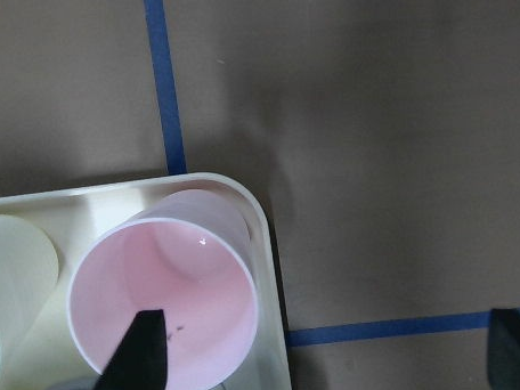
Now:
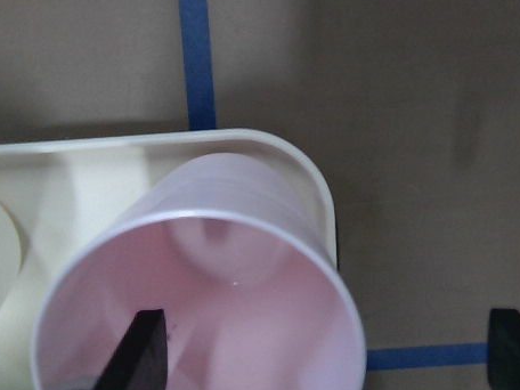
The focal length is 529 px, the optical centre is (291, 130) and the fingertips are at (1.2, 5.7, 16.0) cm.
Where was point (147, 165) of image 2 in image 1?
[141, 200]
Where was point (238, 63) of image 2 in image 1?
[200, 127]
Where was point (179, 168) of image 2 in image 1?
[161, 201]
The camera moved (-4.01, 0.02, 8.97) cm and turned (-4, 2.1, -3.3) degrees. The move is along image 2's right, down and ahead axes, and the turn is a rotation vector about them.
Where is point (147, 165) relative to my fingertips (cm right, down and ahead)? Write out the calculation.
Match in image 1: (141, 200)
Lens distortion: small
Without the rotation = (141, 200) rotated by (4, -2.1, 3.3) degrees = (118, 154)
Parallax in x = 118 - 147 = -29 px
Pixels from centre = 118 - 291 = -173 px
Depth = (focal length * move right - pixels from centre * move ahead) / parallax = (529 * (-4.01) - (-173) * 8.97) / (-29) = (-2121.29 - (-1551.81)) / (-29) = -569.48 / (-29) = 19.6 cm
Right of the camera = (x - centre x) * depth / focal length = (147 - 291) * 19.6 / 529 = -5.3 cm
Down from the camera = (y - centre y) * depth / focal length = (165 - 130) * 19.6 / 529 = 1.3 cm
From the fingertips = (right, down, depth) - fingertips = (-5.3, 1.3, 19.6) - (1.2, 5.7, 16.0) = (-6.5, -4.4, 3.6) cm
Between the fingers? no
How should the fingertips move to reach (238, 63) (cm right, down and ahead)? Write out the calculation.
Match in image 1: (200, 127)
Lens distortion: small
Without the rotation = (200, 127) rotated by (4, -2.1, 3.3) degrees = (181, 84)
Parallax in x = 181 - 238 = -57 px
Pixels from centre = 181 - 291 = -110 px
Depth = (focal length * move right - pixels from centre * move ahead) / parallax = (529 * (-4.01) - (-110) * 8.97) / (-57) = (-2121.29 - (-986.7)) / (-57) = -1134.59 / (-57) = 19.9 cm
Right of the camera = (x - centre x) * depth / focal length = (238 - 291) * 19.9 / 529 = -2.0 cm
Down from the camera = (y - centre y) * depth / focal length = (63 - 130) * 19.9 / 529 = -2.5 cm
From the fingertips = (right, down, depth) - fingertips = (-2.0, -2.5, 19.9) - (1.2, 5.7, 16.0) = (-3.2, -8.2, 3.9) cm
Between the fingers? no
